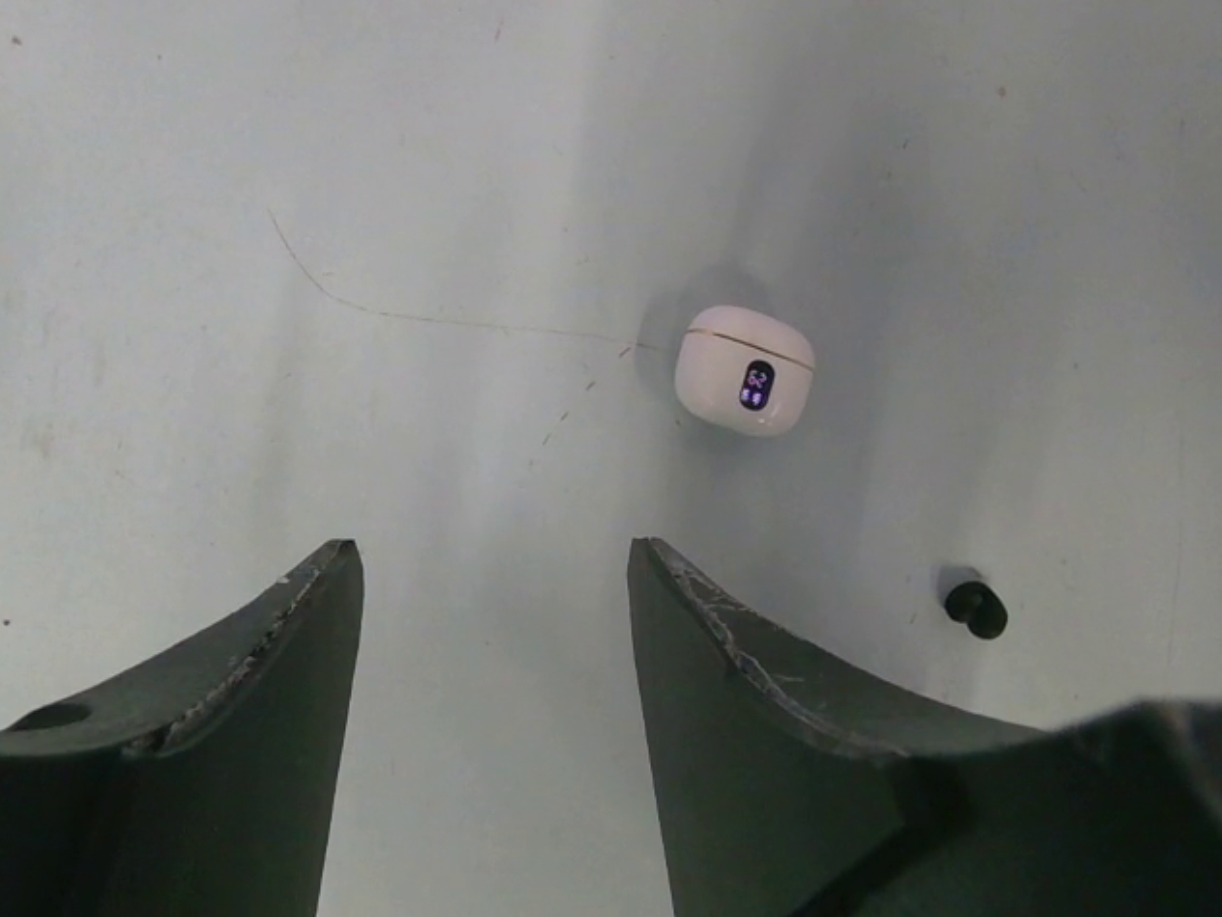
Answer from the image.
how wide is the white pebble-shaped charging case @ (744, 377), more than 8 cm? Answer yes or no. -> no
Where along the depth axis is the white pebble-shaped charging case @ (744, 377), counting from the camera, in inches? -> 12.1
